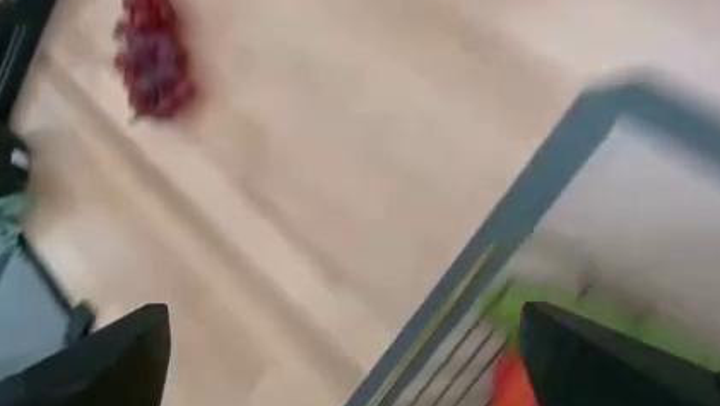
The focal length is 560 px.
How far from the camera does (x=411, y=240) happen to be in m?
0.376

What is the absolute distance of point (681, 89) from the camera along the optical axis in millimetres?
314

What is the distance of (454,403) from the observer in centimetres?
35.4

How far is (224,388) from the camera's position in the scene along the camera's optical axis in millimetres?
439

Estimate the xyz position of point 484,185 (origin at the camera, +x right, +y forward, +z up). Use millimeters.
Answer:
(76, 357, 10)

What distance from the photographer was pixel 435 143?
37.3 centimetres

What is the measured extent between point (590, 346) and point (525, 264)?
0.262m

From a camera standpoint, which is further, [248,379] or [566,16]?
[248,379]

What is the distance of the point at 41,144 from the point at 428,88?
450 millimetres

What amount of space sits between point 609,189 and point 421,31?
0.511ft

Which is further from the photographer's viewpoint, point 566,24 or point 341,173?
point 341,173

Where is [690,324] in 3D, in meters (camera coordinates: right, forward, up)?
(0.168, 0.303, -0.063)

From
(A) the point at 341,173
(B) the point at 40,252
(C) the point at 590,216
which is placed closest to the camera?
(C) the point at 590,216

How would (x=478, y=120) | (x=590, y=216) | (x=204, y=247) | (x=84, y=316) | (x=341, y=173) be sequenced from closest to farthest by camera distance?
(x=590, y=216)
(x=478, y=120)
(x=341, y=173)
(x=204, y=247)
(x=84, y=316)

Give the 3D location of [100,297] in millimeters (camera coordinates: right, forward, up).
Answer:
(-260, 521, -94)

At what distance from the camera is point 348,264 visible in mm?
396

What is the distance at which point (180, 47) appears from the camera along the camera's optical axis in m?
0.479

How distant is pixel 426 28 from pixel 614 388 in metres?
0.332

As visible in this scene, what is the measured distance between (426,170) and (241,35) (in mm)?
202

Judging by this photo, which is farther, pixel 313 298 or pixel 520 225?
pixel 313 298

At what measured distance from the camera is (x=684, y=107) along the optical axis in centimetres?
31.2

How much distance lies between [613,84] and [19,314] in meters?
2.225

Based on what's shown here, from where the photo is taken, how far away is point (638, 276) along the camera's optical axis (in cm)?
31.5
